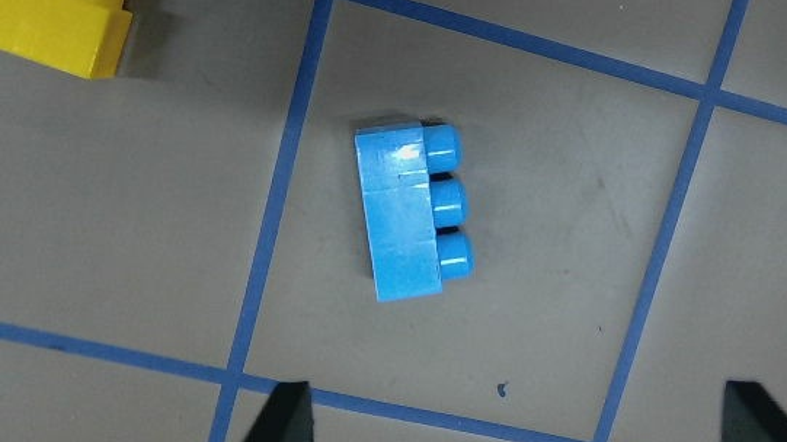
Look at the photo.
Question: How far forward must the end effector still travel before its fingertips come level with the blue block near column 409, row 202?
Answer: 214mm.

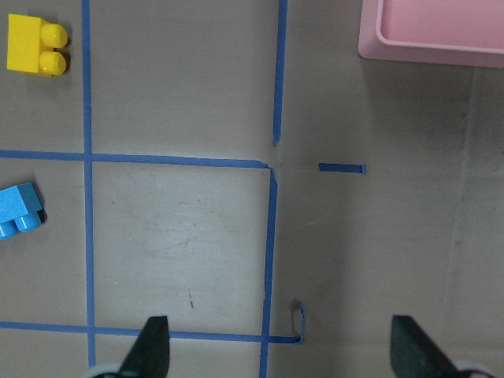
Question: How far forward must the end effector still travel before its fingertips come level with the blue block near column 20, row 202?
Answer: 288mm.

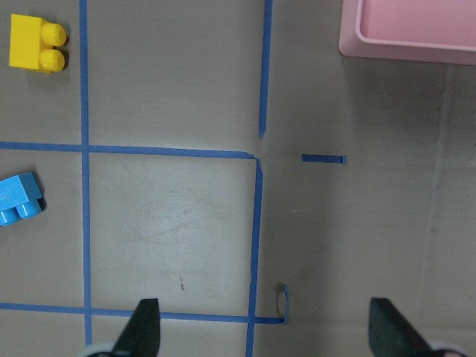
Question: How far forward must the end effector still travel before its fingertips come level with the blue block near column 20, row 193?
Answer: 292mm.

